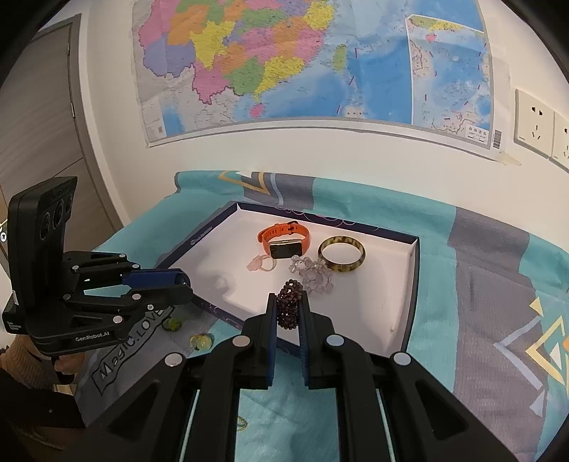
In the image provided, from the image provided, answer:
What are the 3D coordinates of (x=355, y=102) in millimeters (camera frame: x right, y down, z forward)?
(107, -219, 270)

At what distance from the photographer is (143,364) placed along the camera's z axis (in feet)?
0.581

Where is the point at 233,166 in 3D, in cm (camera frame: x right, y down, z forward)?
(-12.1, -18.4, 47.3)

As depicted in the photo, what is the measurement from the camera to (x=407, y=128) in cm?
25.4

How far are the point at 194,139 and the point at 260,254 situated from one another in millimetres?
398

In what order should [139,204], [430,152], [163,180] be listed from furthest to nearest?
[139,204] > [163,180] > [430,152]

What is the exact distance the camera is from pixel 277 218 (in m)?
0.343

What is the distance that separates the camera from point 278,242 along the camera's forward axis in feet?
0.907

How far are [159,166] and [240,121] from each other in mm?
429

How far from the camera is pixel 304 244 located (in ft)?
0.925

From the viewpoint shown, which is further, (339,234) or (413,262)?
(339,234)

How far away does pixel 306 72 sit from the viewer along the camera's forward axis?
271 mm

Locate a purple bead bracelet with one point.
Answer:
(289,305)

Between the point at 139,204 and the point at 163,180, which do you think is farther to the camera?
the point at 139,204

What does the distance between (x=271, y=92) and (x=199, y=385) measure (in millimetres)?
417

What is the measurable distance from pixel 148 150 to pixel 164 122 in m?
0.182

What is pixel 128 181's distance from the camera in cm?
86.7

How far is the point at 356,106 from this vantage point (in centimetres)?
27.3
